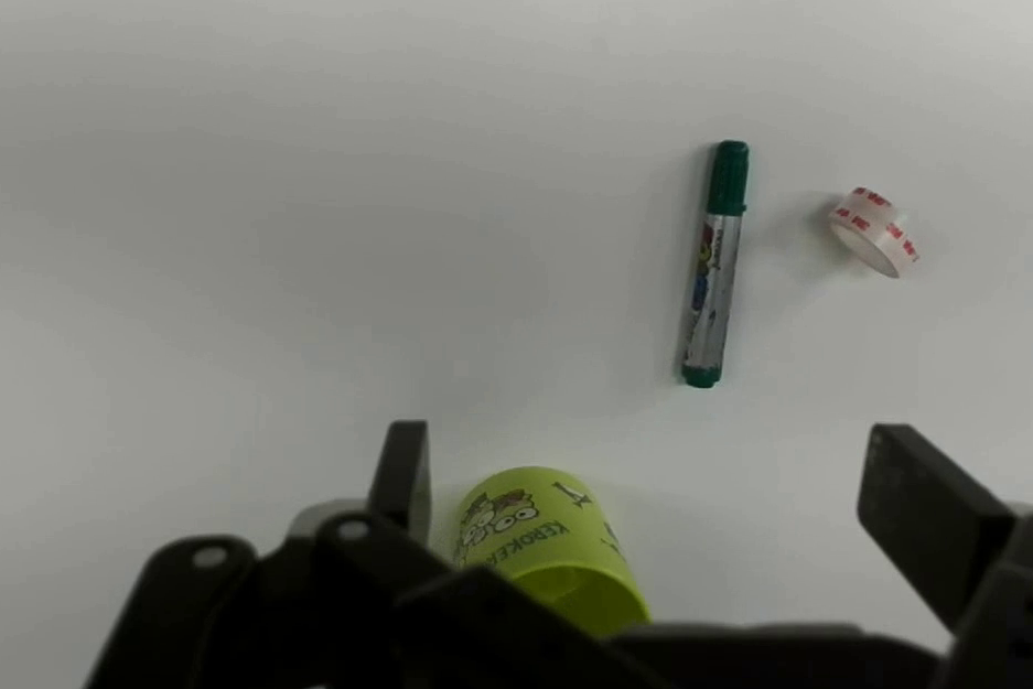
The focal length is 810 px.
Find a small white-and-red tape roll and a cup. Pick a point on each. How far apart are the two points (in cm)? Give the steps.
Small white-and-red tape roll: pixel (874, 229), depth ≈ 36.3 cm
Cup: pixel (538, 529), depth ≈ 36.0 cm
Offset in the image plane ≈ 20.2 cm
Depth offset = 36.3 - 36.0 = 0.3 cm
Straight-line distance = sqrt(offset in the image plane^2 + depth offset^2) = sqrt(20.2^2 + 0.3^2) = 20.2 cm
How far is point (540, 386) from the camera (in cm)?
41.4
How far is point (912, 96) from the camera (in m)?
0.39
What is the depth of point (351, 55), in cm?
35.6
